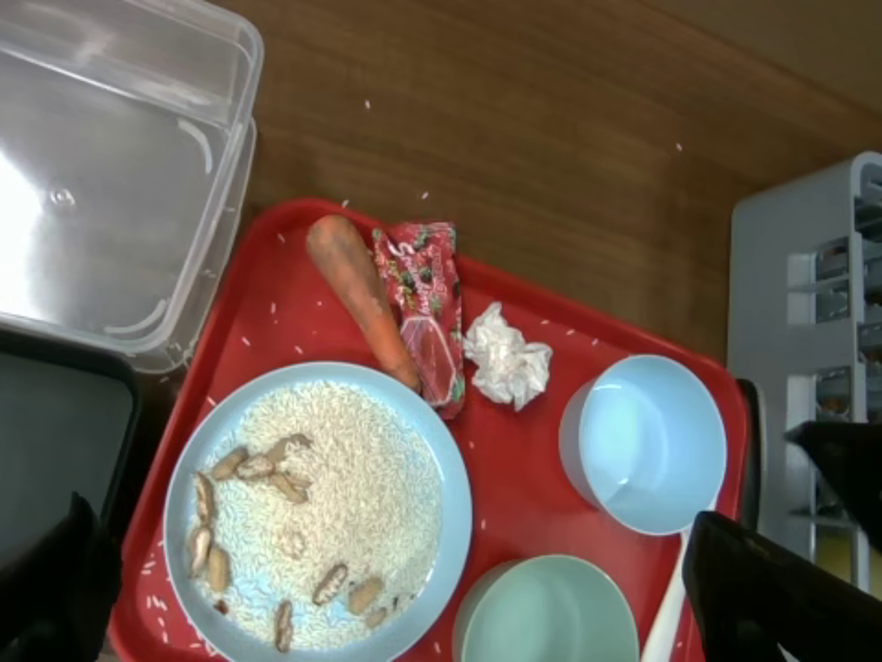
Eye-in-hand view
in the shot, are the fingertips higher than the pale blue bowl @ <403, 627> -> Yes.
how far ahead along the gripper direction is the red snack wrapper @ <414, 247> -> Still 31.6 centimetres.
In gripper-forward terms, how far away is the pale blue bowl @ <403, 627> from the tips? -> 17.8 centimetres from the fingertips.
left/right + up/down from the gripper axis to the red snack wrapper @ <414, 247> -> Go 0.8 centimetres right and 5.3 centimetres down.
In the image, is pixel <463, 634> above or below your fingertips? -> In the image, pixel <463, 634> is below the fingertips.
